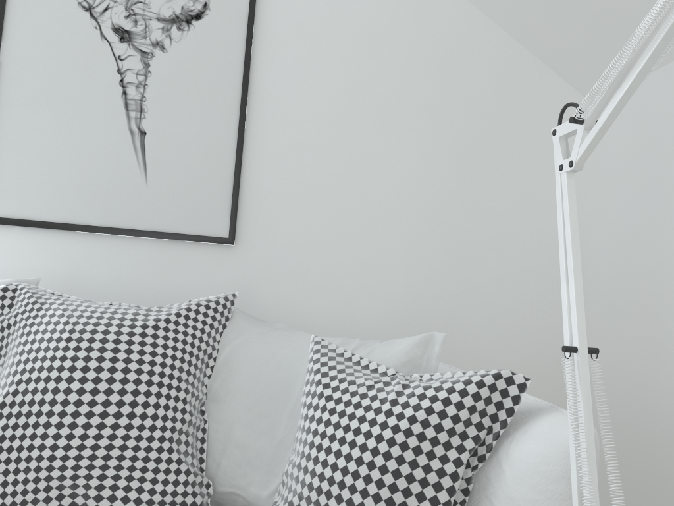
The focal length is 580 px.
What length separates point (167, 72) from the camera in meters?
1.74

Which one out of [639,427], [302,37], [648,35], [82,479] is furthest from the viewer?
[302,37]

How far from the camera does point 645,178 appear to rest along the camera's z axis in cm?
168

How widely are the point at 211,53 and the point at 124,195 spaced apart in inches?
19.7

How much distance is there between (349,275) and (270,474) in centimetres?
75

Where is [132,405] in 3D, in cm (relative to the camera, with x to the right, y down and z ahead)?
(-39, 29, 112)

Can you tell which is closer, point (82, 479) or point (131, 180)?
point (82, 479)

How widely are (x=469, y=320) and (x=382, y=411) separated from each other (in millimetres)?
976

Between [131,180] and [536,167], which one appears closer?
[131,180]

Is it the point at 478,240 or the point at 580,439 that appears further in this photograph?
the point at 478,240

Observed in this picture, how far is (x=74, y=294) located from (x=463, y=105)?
4.36 ft

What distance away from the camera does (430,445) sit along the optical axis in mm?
900

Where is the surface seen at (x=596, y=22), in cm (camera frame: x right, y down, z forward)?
(74, -66, 166)

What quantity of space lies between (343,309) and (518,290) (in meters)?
0.58

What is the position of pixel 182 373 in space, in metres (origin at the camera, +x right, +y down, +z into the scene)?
(-0.32, 0.25, 1.21)

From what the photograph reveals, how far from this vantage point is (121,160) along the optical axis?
1699mm

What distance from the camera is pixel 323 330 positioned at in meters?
1.78

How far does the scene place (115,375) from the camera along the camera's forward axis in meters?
1.15

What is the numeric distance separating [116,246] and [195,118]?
0.44 meters

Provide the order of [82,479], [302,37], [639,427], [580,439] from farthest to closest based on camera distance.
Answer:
1. [302,37]
2. [639,427]
3. [82,479]
4. [580,439]

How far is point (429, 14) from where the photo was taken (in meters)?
1.90

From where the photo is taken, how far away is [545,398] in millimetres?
1892

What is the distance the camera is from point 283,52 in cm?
181
